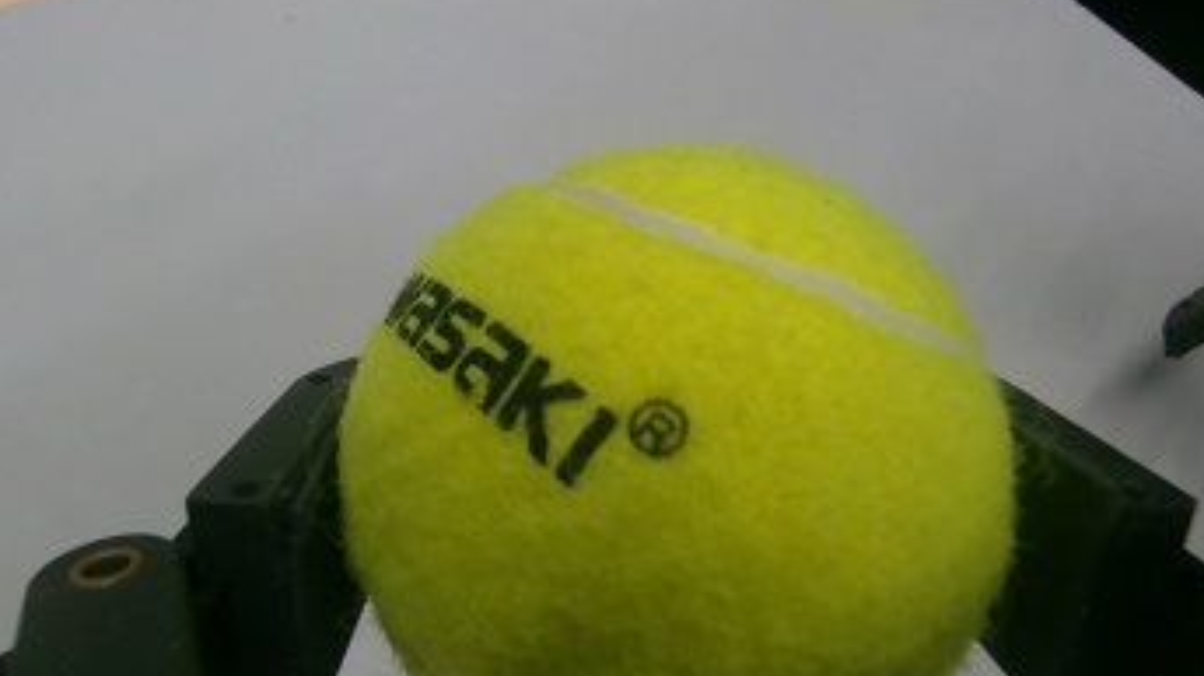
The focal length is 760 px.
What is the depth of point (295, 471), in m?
0.07
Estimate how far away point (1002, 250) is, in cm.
32.6
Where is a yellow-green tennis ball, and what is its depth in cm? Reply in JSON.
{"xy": [680, 439], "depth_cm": 4.3}
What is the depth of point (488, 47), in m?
0.30
